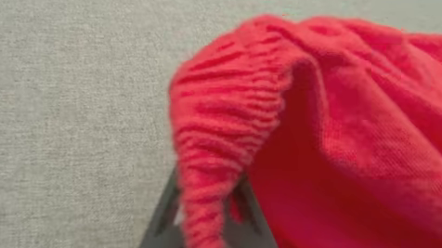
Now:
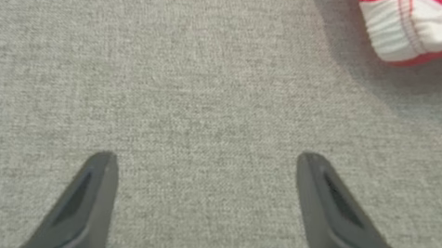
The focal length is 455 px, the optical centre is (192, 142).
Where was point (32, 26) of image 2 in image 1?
out of view
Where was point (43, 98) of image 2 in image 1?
out of view
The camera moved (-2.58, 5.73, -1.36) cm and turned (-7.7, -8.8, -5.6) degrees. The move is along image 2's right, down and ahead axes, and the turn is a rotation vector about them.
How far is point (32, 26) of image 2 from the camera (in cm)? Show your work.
Match in image 1: out of view, so can't triangulate
Estimated depth ~ 17.0 cm
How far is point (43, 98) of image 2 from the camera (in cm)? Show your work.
Match in image 1: out of view, so can't triangulate
Estimated depth ~ 15.1 cm
